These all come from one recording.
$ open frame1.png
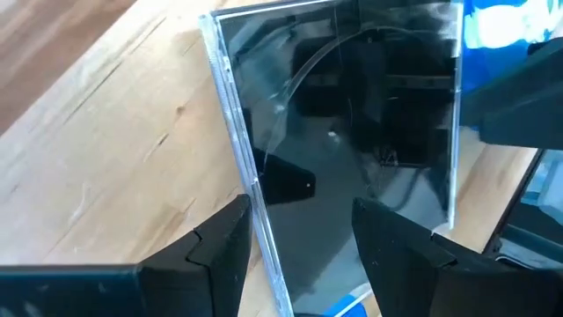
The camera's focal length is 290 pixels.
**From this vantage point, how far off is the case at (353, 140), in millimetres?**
It's about 131 mm away.

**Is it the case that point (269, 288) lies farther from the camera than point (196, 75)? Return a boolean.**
True

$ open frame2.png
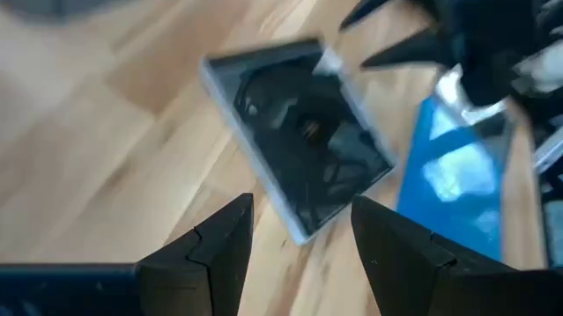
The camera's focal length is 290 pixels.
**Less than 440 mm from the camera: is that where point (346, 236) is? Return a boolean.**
True

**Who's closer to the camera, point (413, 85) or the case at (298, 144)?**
Going with the case at (298, 144).

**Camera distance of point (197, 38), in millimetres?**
Somewhere near 215 mm.

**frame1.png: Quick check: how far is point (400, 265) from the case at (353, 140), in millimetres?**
Looks like 69 mm.

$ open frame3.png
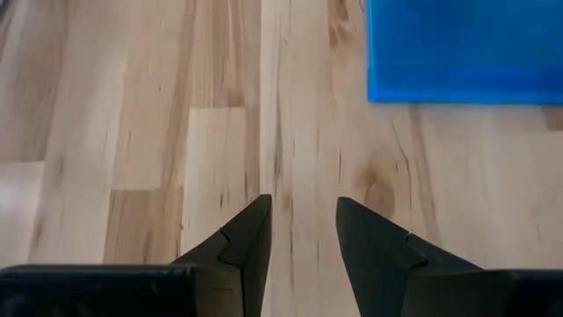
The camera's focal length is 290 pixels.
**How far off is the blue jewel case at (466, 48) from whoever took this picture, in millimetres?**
It's roughly 167 mm from the lens.

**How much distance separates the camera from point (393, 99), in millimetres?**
Roughly 165 mm from the viewpoint.

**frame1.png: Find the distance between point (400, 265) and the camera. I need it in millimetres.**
Point (400, 265) sits about 72 mm away.

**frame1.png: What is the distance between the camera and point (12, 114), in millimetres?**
The depth is 77 mm.

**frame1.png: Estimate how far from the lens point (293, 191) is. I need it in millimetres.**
Somewhere near 123 mm.

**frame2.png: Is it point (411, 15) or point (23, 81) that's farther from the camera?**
I think point (411, 15).

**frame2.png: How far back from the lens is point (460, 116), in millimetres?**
It's 372 mm away.

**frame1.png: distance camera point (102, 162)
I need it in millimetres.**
Point (102, 162) sits about 91 mm away.

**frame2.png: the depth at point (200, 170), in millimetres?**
About 181 mm.

